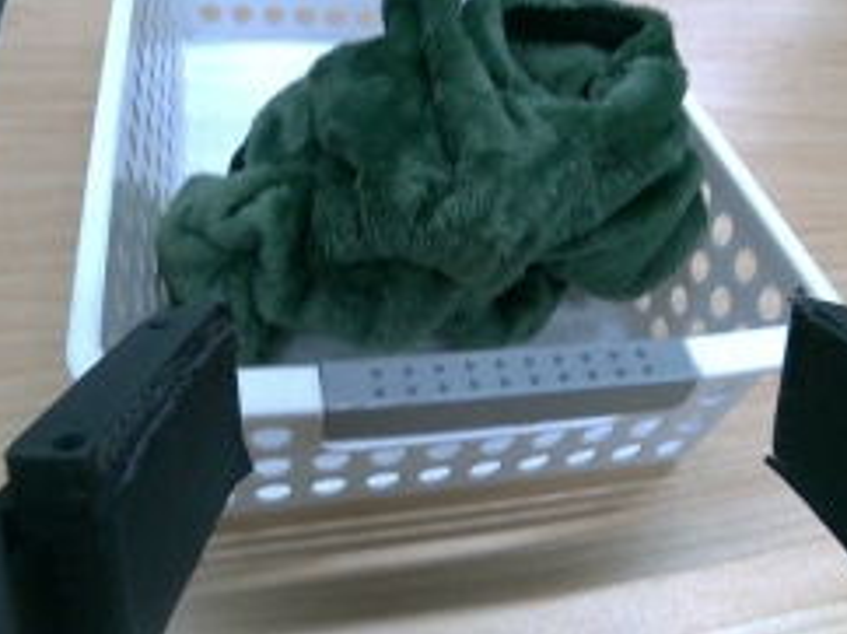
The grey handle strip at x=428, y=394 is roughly 15 mm across.
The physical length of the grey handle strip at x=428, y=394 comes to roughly 79 mm.
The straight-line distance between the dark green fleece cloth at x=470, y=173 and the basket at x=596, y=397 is 58 mm.
